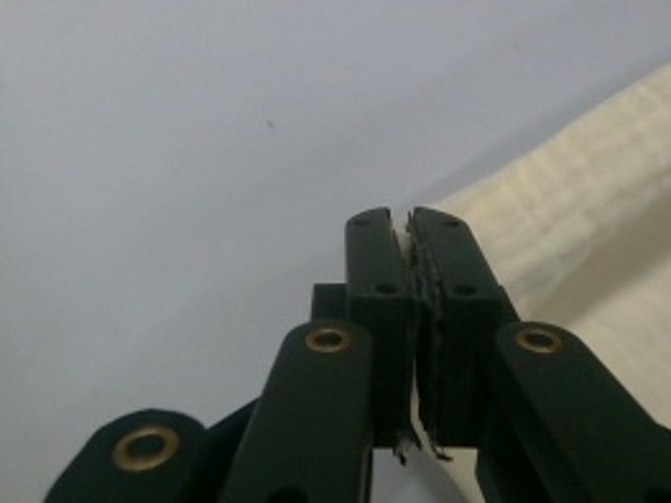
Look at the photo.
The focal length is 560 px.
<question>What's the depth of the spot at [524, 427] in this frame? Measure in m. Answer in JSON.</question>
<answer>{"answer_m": 0.064}</answer>
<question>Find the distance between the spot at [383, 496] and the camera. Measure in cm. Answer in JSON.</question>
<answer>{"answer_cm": 12.6}</answer>
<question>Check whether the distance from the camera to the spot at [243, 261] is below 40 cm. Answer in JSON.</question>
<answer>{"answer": true}</answer>
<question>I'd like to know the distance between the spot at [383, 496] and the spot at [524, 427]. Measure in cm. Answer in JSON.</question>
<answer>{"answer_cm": 7.2}</answer>
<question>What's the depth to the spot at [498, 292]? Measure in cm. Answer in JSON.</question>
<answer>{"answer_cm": 8.3}</answer>
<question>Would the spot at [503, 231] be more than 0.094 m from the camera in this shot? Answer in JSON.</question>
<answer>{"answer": true}</answer>
